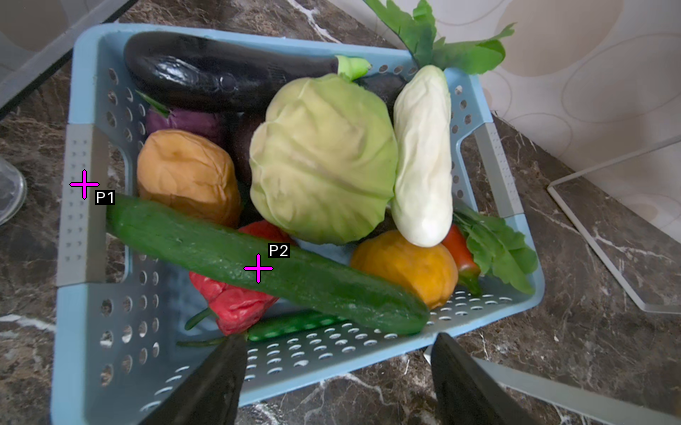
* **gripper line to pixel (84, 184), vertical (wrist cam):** 0.046 m up
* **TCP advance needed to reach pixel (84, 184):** 0.053 m
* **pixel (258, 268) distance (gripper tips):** 0.057 m
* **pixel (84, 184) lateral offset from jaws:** 0.126 m to the left
